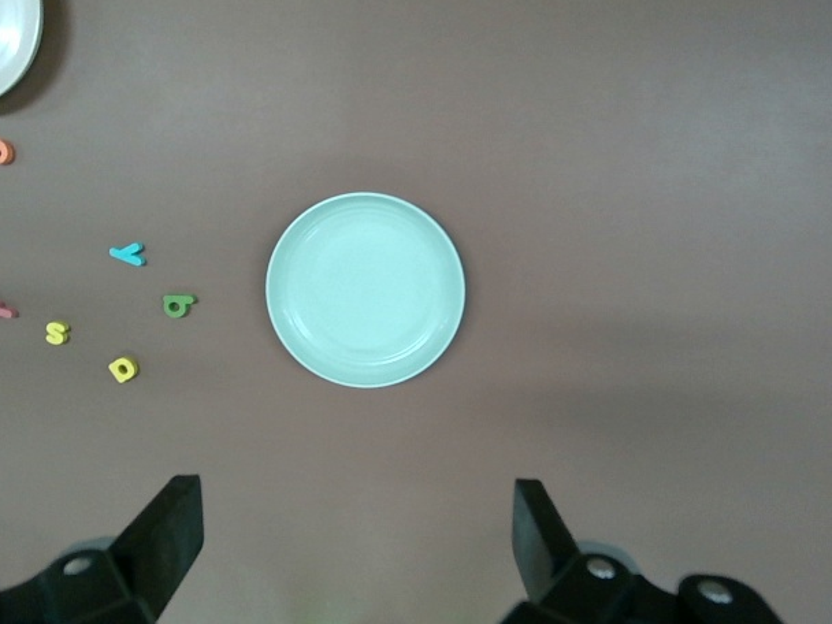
Q: gripper cam: up or down to line up with the green plate near column 367, row 290?
A: Up
Q: How far ahead along the tool axis is the green plate near column 367, row 290 from the TCP in cm? Round it.
A: 39 cm
